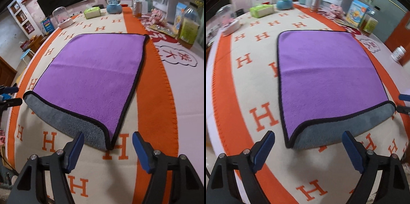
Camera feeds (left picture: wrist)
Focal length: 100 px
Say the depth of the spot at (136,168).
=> 12.5 cm.
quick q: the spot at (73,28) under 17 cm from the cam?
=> No.
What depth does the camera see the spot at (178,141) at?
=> 12.3 cm.
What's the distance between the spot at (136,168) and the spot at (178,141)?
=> 9.1 cm.
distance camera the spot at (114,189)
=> 11.6 cm.
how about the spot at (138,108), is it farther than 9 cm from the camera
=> Yes.
